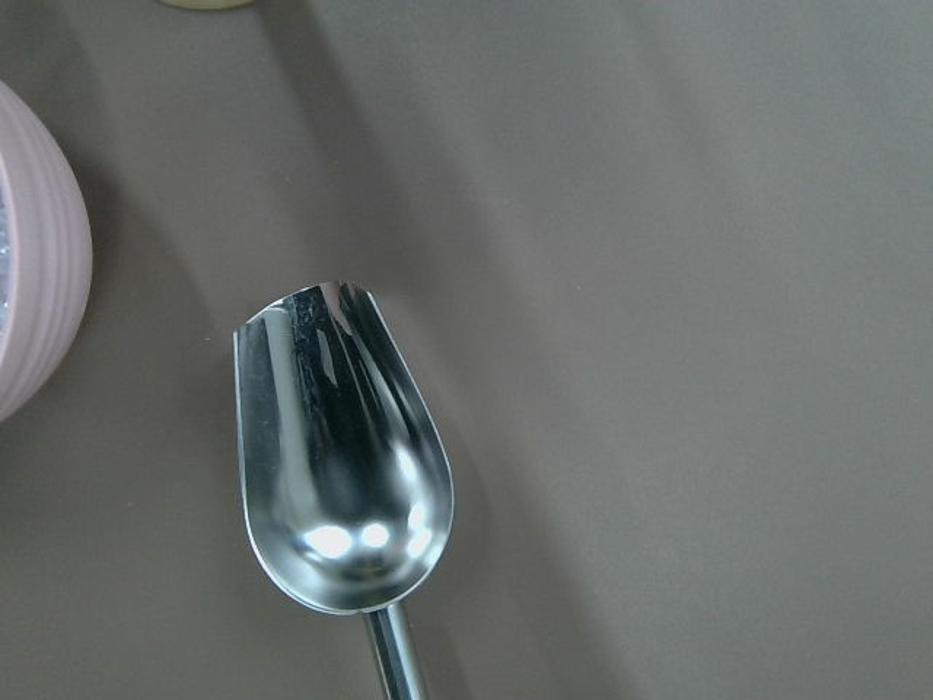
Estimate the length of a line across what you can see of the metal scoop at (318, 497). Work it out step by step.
Actual span ~ 9.5 cm
Endpoints: (245, 507), (450, 480)
Span in pixels = sqrt((450 - 245)**2 + (507 - 480)**2) = 207 px
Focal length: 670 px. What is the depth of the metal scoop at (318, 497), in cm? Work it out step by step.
Depth = focal length * actual span / span in pixels = 670 * 9.5 / 207 = 30.7 cm
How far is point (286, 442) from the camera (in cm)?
30.7
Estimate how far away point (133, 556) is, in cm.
35.6
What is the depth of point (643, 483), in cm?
31.3
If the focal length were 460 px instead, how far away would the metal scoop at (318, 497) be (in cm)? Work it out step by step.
Depth = focal length * actual span / span in pixels = 460 * 9.5 / 207 = 21.1 cm
